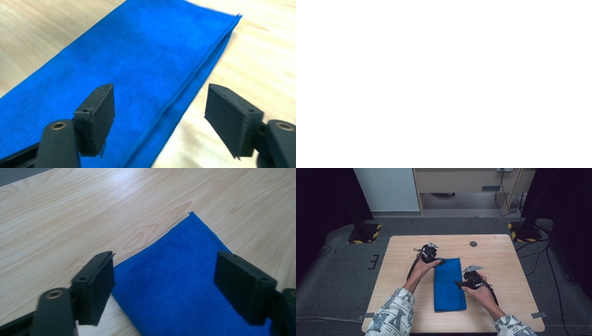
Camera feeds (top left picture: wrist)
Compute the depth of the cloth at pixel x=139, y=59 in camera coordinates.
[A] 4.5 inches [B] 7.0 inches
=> B
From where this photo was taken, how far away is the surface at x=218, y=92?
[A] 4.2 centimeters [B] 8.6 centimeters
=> B
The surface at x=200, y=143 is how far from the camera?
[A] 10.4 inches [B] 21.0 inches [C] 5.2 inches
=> C
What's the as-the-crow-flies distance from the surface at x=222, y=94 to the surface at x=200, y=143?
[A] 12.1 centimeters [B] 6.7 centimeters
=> B
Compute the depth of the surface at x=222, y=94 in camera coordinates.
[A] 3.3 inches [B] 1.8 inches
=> A
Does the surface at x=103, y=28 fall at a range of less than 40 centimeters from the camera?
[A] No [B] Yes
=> B
